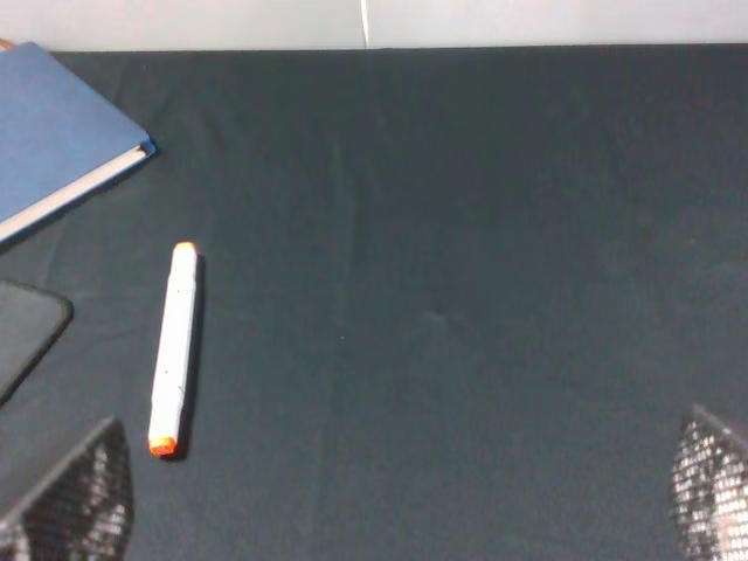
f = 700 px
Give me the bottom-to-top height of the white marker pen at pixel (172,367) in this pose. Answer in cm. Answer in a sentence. It's 1.8 centimeters tall.
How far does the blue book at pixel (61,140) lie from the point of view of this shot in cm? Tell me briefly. Roughly 56.4 centimeters from the viewpoint.
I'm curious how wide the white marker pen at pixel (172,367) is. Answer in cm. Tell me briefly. Something like 1.8 centimeters.
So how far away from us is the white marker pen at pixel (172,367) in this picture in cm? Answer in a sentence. It's 42.1 centimeters away.
